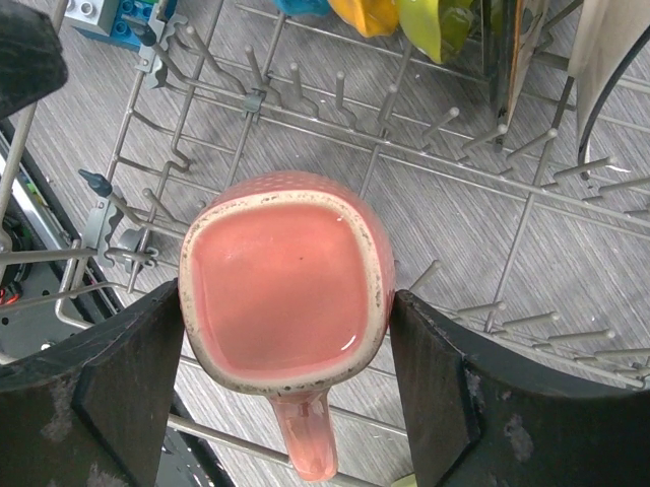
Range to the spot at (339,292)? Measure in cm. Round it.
11 cm
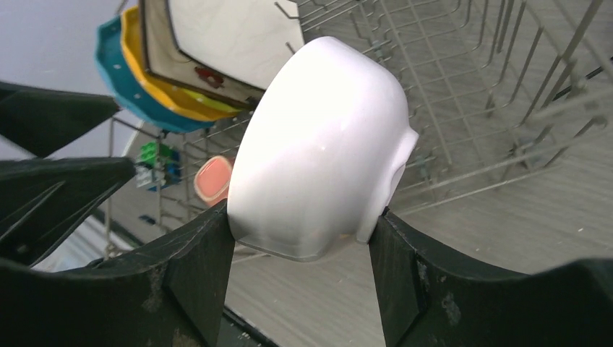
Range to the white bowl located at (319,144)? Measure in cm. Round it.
11 cm
